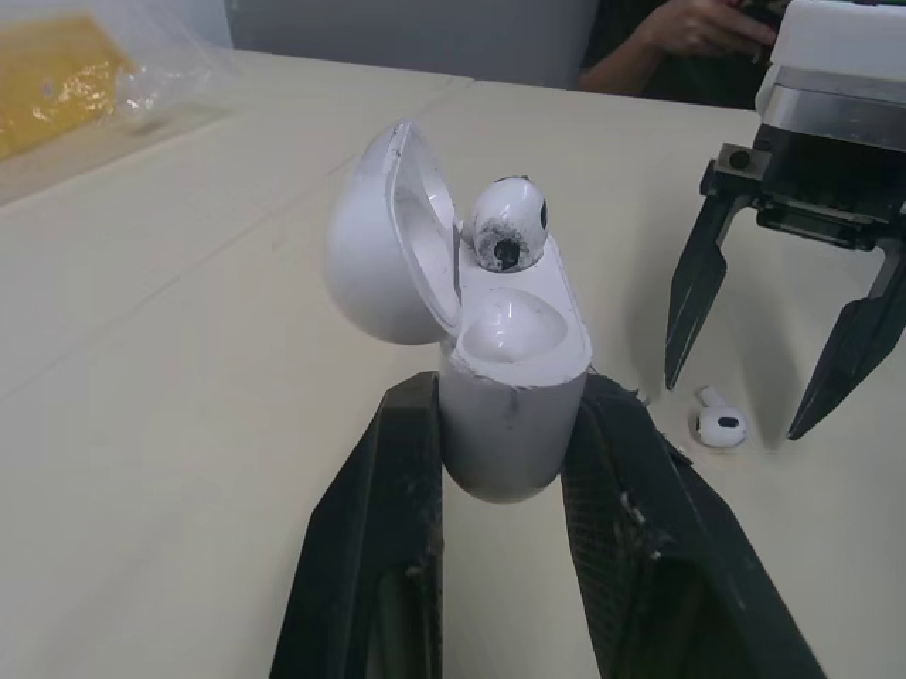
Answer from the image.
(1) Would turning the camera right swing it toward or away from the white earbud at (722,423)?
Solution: toward
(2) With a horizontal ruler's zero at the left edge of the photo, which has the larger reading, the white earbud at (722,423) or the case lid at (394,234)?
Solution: the white earbud
